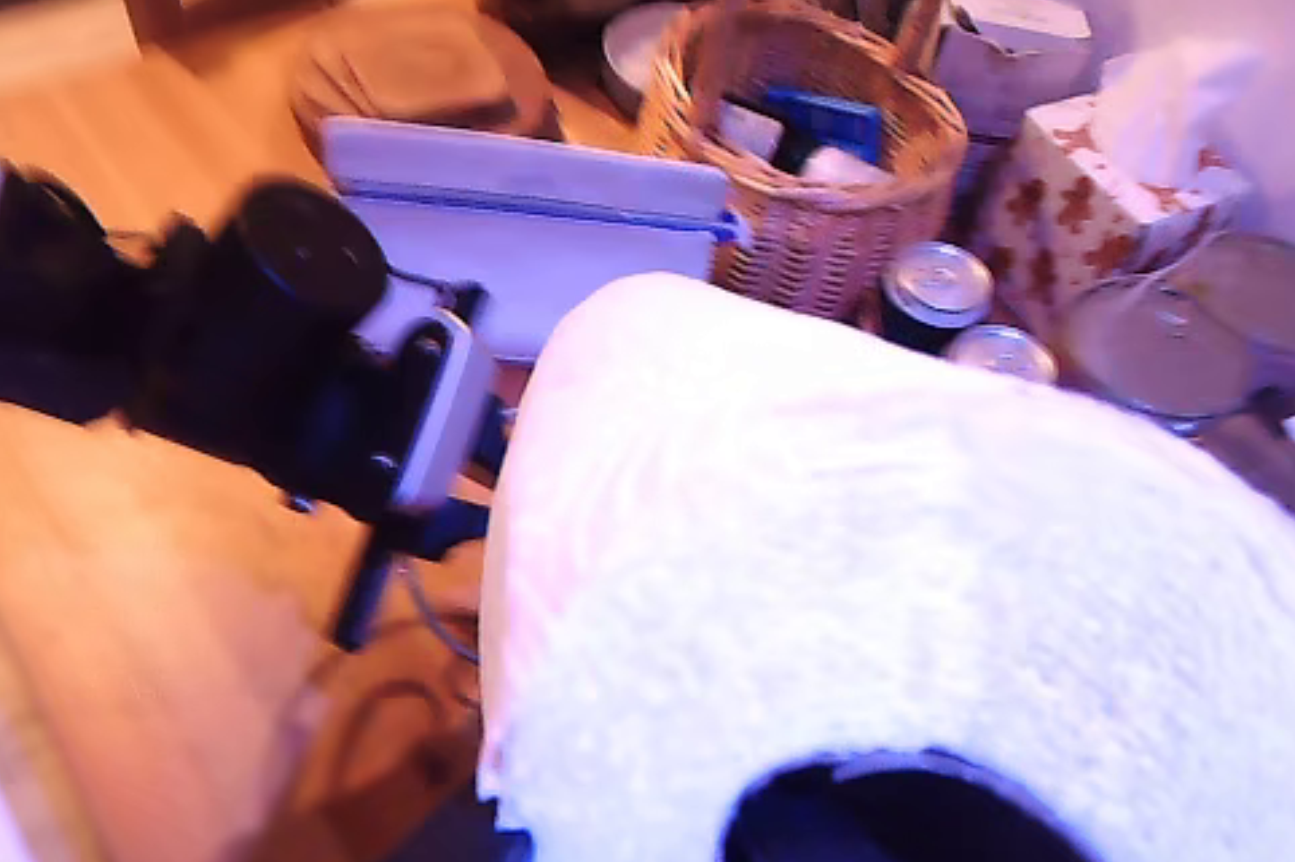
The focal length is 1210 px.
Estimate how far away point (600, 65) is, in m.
0.945
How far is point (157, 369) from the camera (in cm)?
43.8
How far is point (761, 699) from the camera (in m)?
0.090
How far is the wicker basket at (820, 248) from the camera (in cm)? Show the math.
Physical span ≈ 18.8 cm
Edges: (670, 30), (955, 109)
Apparent span = √((955 - 670)² + (109 - 30)²) = 296 px
Distance from the camera = focal length · physical span / apparent span = 1210 · 18.8 / 296 = 76.9 cm
